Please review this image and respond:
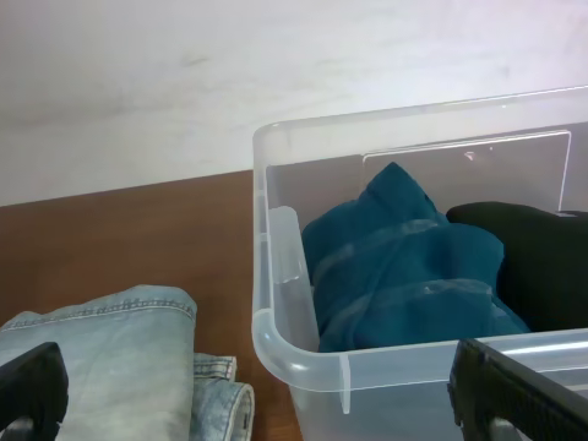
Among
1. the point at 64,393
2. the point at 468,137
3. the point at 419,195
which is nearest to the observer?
the point at 64,393

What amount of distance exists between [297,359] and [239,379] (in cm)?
17.5

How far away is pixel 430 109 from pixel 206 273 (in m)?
0.262

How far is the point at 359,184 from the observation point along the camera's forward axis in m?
0.382

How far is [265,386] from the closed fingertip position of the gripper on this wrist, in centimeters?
21.0

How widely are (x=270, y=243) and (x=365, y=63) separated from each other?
17.79 inches

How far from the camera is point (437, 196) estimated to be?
1.310ft

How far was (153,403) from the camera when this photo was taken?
0.755 feet

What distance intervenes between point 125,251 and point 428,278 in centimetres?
33.9

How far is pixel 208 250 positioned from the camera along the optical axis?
1.441 ft

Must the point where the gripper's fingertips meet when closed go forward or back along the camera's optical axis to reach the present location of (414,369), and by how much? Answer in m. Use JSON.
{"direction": "forward", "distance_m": 0.039}

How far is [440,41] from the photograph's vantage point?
57.0cm

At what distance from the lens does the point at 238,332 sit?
333 mm

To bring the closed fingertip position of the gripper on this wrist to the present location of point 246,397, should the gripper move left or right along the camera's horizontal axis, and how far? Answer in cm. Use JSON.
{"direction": "left", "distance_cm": 2.1}

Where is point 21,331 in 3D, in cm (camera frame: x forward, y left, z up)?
(29.0, 21.2, -8.6)

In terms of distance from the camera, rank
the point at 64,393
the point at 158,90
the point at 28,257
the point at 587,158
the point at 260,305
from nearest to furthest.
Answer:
the point at 64,393
the point at 260,305
the point at 587,158
the point at 28,257
the point at 158,90

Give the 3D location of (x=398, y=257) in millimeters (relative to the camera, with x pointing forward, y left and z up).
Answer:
(285, -73, -26)

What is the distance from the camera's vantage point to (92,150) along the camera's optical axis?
566mm

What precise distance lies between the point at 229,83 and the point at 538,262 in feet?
1.424

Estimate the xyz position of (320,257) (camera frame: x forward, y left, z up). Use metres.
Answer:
(0.328, -0.021, -0.030)

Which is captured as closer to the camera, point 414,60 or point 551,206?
point 551,206

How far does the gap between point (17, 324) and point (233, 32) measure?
1.395ft

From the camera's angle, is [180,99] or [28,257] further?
[180,99]

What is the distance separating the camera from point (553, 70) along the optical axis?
24.30 inches

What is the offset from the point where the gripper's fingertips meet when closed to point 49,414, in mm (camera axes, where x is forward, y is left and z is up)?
(-11, 46, -9)

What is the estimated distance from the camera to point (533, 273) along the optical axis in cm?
27.4

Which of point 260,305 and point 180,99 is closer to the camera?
point 260,305
